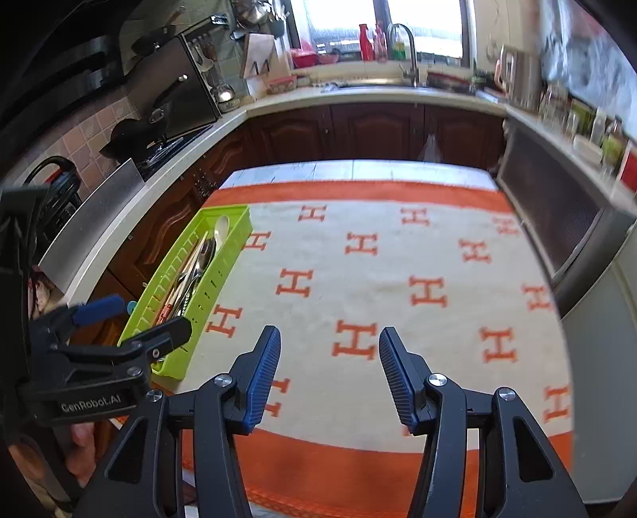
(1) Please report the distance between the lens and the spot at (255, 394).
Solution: Depth: 0.072 m.
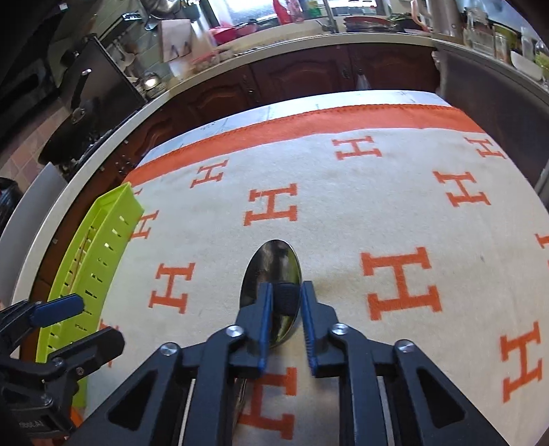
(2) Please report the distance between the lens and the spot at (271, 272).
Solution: Depth: 0.116 m.
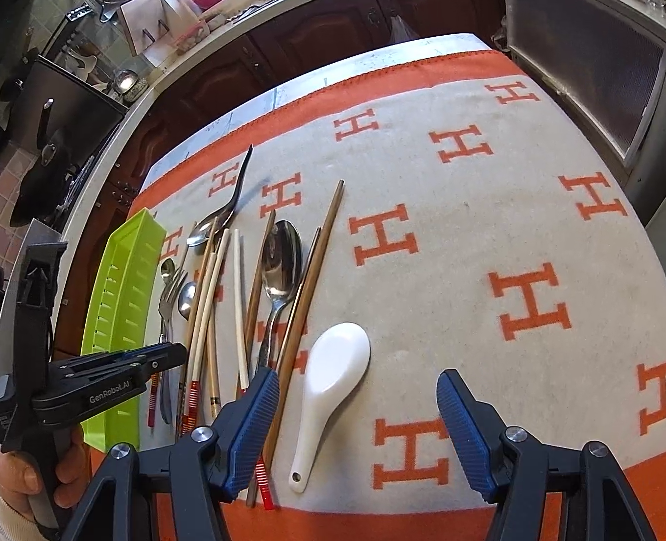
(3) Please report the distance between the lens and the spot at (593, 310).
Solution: Depth: 0.134 m.
